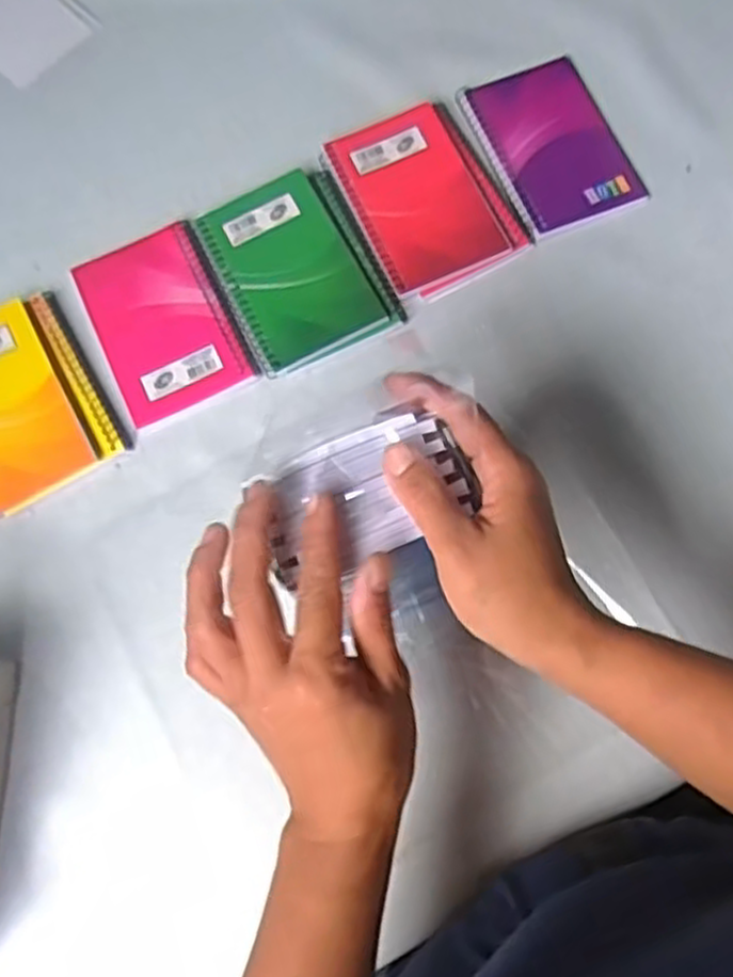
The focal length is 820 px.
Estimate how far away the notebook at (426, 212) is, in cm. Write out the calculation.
Endpoints: (384, 118), (470, 279)
Real span ≈ 12.1 cm
Span in the image = √((470 − 384)² + (279 − 118)²) = 183 px
Depth = focal length × real span / span in the image = 820 × 12.1 / 183 = 54.2 cm
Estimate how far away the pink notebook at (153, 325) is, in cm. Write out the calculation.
Endpoints: (127, 244), (199, 404)
Real span ≈ 11.4 cm
Span in the image = √((199 − 127)² + (404 − 244)²) = 175 px
Depth = focal length × real span / span in the image = 820 × 11.4 / 175 = 53.4 cm
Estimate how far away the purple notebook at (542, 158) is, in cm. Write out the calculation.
Endpoints: (511, 74), (594, 217)
Real span ≈ 11.3 cm
Span in the image = √((594 − 511)² + (217 − 74)²) = 165 px
Depth = focal length × real span / span in the image = 820 × 11.3 / 165 = 56.2 cm
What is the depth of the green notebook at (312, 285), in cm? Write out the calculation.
Endpoints: (255, 188), (336, 350)
Real span ≈ 11.9 cm
Span in the image = √((336 − 255)² + (350 − 188)²) = 181 px
Depth = focal length × real span / span in the image = 820 × 11.9 / 181 = 53.9 cm
